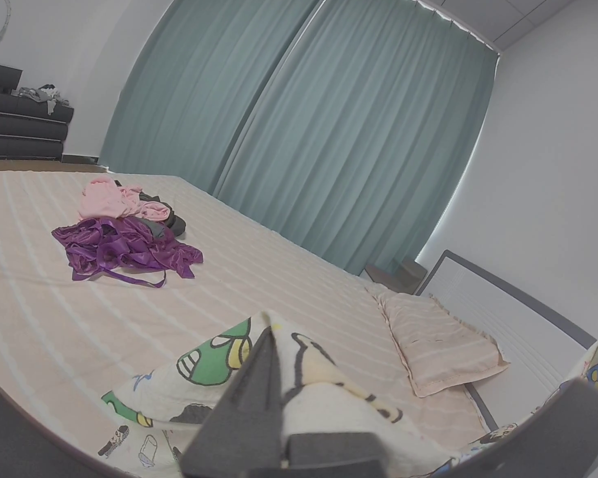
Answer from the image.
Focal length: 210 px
[INFO] camera distance difference pixel (x=382, y=203) vs pixel (x=134, y=227): 1.1m
[INFO] distance from pixel (x=421, y=147) to pixel (x=327, y=198): 0.9m
[INFO] pixel (x=473, y=215) depth (from camera): 1.2m
[INFO] closest between pixel (x=264, y=255) and pixel (x=421, y=147): pixel (x=264, y=255)
[INFO] pixel (x=327, y=198) depth (from camera): 1.6m
[INFO] pixel (x=234, y=169) distance to camera: 1.6m
